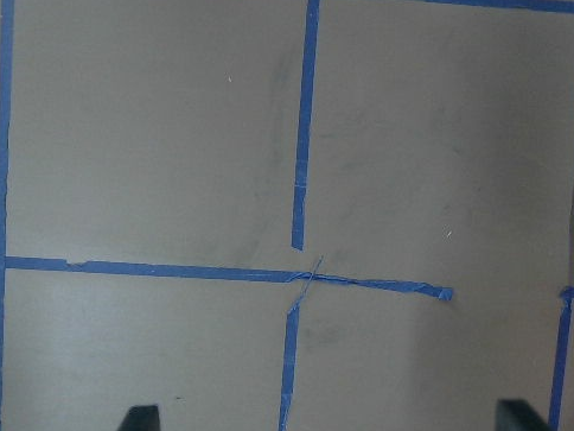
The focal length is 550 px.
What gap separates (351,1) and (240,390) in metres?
0.337

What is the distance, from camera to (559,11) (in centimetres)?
46.0

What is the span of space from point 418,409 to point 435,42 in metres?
0.312

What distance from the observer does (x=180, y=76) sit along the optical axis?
0.448 metres

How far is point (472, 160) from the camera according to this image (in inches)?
18.34

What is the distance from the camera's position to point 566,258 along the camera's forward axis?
1.562 feet

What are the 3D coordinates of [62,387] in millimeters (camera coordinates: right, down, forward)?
(-189, 145, 460)

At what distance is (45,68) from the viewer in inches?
17.39

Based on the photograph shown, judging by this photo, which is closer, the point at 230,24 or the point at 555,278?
the point at 230,24

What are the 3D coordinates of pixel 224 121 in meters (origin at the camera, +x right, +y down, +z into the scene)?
(-0.051, -0.077, 0.452)

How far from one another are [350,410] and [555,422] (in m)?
0.183

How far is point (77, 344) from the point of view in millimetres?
458

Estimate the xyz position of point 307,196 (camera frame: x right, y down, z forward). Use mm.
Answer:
(17, -16, 460)

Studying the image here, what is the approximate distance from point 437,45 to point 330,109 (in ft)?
0.338

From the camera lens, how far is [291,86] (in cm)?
45.3

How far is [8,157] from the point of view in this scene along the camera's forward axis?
1.460 ft

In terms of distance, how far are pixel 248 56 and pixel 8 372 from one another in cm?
32.9

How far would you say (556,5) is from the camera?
0.459 m

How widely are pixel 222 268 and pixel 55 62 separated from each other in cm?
21.5
